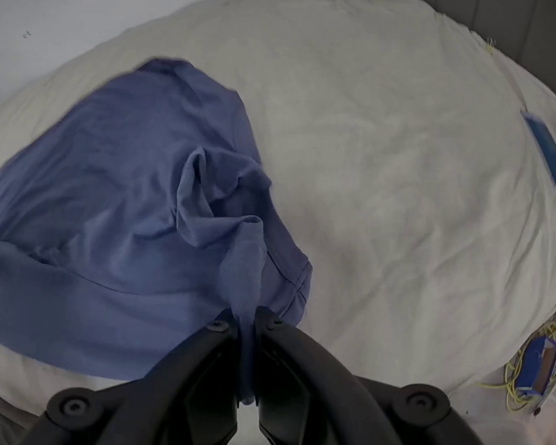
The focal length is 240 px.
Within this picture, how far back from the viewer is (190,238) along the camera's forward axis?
17.1 centimetres

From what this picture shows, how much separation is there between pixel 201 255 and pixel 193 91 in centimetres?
20.5

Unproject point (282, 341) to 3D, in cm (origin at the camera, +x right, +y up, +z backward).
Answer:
(0.3, -4.2, -7.7)

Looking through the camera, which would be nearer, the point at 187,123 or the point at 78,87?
the point at 187,123

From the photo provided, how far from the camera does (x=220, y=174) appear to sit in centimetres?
19.0

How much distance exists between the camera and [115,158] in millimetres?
218

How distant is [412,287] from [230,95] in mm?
265

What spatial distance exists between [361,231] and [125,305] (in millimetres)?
193

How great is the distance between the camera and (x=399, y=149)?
8.12 inches

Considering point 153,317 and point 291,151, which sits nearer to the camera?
point 153,317

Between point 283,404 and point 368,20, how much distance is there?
23.75 inches

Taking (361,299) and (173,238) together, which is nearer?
(361,299)

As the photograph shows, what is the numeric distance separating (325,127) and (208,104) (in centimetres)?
13.1

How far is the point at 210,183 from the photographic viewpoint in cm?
18.8

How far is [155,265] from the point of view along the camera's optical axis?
16.8 centimetres

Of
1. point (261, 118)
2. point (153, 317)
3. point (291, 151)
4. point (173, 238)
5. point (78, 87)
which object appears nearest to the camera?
point (153, 317)

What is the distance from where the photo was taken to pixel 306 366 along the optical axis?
64 millimetres

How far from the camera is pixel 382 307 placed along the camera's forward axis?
149mm

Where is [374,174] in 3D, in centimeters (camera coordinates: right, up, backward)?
(8.5, 4.1, -19.6)

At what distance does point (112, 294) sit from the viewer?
15.8cm

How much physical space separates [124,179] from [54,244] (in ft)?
0.37

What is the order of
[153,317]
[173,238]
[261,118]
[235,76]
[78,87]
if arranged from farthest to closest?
[78,87], [235,76], [261,118], [173,238], [153,317]

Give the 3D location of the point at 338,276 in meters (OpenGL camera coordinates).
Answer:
(0.043, -0.037, -0.161)
